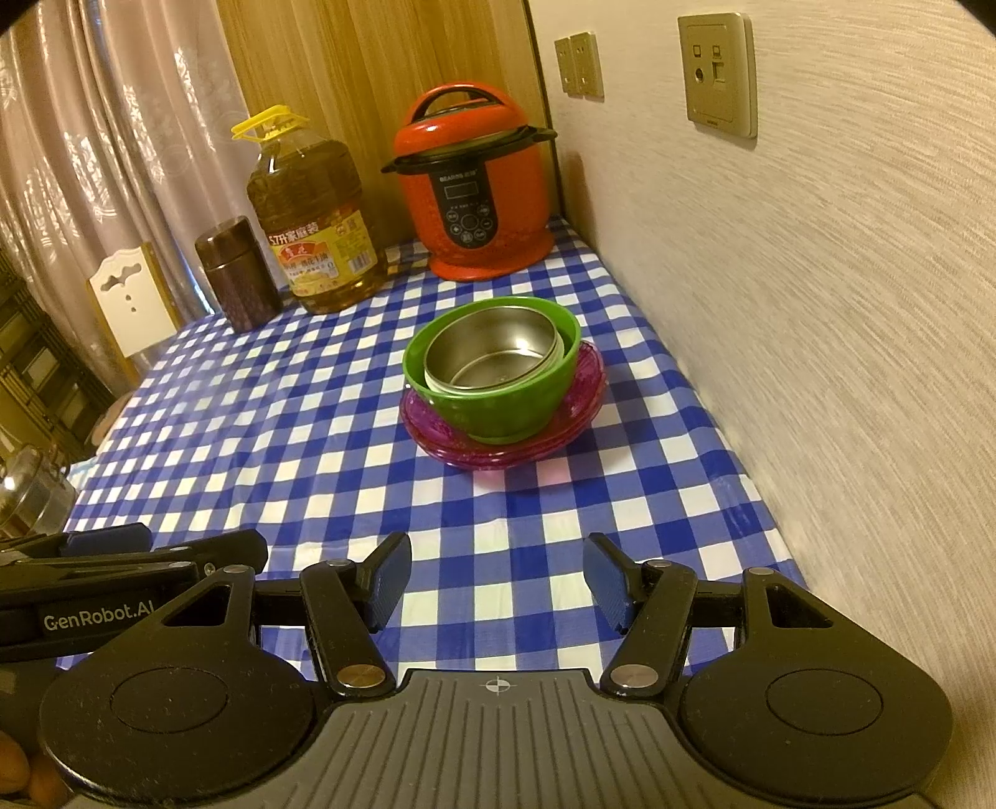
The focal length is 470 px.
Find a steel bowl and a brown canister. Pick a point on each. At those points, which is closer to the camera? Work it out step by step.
Steel bowl: pixel (489, 349), depth ≈ 42.9 cm
Brown canister: pixel (236, 271), depth ≈ 67.5 cm
Comparison: 42.9 < 67.5
Closer to the camera: steel bowl
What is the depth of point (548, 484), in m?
0.378
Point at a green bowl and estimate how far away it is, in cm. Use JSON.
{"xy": [510, 414], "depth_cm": 34.7}
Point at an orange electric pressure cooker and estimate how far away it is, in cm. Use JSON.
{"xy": [468, 167], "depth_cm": 53.0}
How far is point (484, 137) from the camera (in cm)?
52.7
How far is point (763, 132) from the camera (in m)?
0.199
